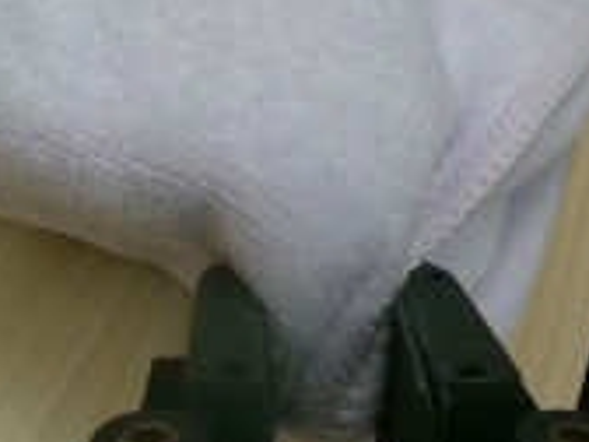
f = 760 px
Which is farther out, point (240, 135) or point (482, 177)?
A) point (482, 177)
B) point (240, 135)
A
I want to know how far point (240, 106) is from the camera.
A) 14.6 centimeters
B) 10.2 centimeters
B
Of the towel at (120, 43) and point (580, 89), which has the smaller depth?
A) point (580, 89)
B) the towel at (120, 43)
B
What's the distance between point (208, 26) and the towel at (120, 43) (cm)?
1.4 centimeters.
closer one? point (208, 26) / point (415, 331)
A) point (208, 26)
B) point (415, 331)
B
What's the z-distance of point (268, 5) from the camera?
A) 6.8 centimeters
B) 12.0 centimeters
B
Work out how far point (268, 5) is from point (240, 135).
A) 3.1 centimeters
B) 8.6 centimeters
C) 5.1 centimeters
A
